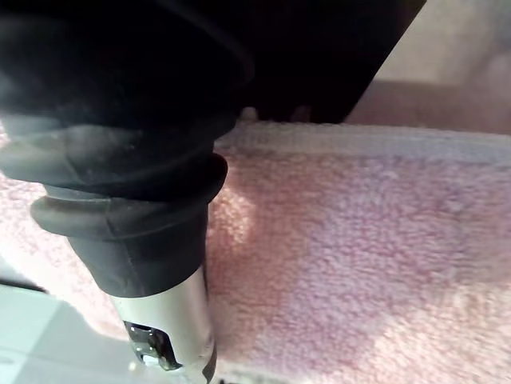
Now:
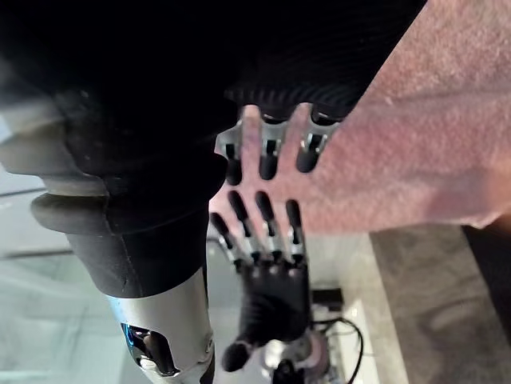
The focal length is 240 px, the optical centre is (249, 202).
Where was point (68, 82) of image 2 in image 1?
on the gripper
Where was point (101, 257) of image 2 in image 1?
on the gripper
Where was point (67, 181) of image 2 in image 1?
on the gripper
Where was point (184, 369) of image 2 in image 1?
on the gripper
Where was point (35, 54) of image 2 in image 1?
on the gripper
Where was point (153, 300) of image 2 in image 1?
on the gripper
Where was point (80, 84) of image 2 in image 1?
on the gripper
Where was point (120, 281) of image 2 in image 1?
on the gripper
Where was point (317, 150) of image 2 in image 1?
moved
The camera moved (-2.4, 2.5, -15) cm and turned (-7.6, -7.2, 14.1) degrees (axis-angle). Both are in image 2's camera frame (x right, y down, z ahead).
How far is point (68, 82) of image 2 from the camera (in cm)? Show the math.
Same point in image 1: it moves with the camera, so can't triangulate
Depth ≈ 3.6 cm
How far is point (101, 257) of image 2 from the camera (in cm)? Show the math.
Same point in image 1: it moves with the camera, so can't triangulate
Depth ≈ 6.1 cm
